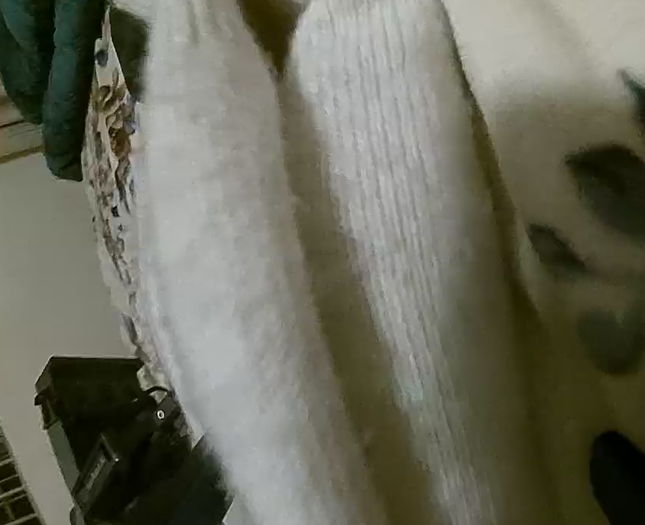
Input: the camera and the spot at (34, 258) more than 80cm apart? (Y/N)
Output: Y.
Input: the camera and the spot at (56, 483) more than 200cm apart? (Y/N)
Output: N.
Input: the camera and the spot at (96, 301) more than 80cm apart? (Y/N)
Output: Y.
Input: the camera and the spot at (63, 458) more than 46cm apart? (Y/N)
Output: N.
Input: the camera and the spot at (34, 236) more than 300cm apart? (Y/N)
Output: N.
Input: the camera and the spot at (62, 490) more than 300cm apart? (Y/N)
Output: N.
